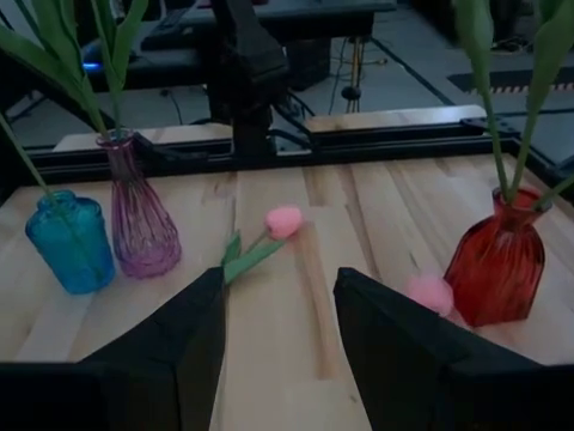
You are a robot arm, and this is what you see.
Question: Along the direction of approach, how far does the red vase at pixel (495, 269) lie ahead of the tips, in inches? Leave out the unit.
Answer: 6.6

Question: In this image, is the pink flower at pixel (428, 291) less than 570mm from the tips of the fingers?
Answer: yes

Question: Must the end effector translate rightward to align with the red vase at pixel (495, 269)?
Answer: yes

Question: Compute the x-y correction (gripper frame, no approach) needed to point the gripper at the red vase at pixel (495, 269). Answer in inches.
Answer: right: 7.1, then down: 3.4

